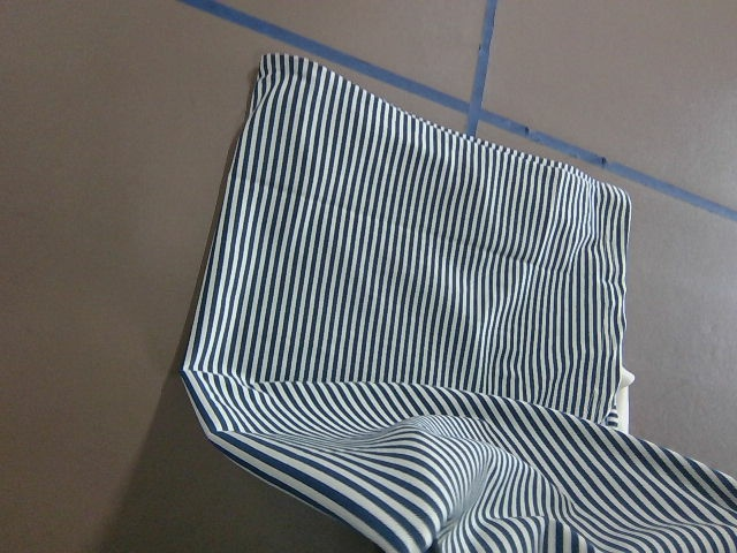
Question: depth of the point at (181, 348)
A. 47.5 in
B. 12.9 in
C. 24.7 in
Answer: B. 12.9 in

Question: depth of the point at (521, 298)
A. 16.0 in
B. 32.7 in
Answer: A. 16.0 in

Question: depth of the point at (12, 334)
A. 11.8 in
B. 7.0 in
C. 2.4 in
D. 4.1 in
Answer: A. 11.8 in

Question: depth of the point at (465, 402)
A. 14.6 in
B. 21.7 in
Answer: A. 14.6 in

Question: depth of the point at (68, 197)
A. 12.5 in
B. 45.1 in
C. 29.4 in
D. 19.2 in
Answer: A. 12.5 in

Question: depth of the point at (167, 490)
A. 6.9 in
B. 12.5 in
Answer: B. 12.5 in

